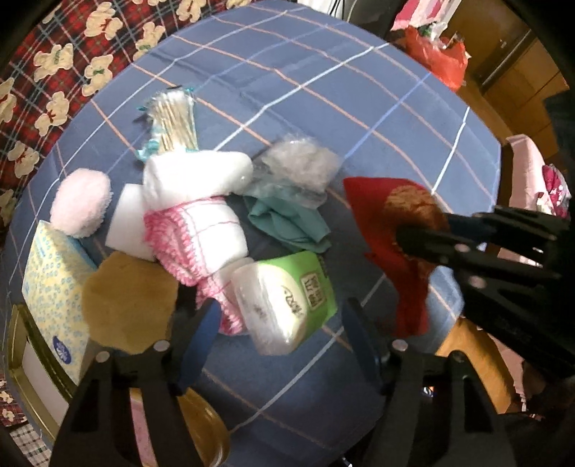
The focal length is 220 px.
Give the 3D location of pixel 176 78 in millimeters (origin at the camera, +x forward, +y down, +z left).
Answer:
(199, -217, 136)

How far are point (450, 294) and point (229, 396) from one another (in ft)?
0.754

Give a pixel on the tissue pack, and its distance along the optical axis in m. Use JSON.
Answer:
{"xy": [288, 298], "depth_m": 0.104}

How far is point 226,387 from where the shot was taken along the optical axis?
149mm

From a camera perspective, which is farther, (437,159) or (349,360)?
(437,159)

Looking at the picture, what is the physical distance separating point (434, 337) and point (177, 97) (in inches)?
13.64

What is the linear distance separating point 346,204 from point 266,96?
0.144 m

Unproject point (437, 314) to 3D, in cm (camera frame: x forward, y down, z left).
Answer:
(16.7, 6.8, -15.3)

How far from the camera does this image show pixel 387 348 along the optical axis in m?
0.072

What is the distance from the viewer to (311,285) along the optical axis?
0.126 metres

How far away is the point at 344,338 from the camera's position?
0.161m

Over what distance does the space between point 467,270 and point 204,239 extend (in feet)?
0.473

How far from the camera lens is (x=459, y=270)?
3.17 inches

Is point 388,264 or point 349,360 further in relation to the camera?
point 349,360

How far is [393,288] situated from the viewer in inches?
6.67

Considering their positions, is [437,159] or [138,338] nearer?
[138,338]

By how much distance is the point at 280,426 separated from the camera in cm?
14.5

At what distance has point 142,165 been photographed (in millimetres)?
177
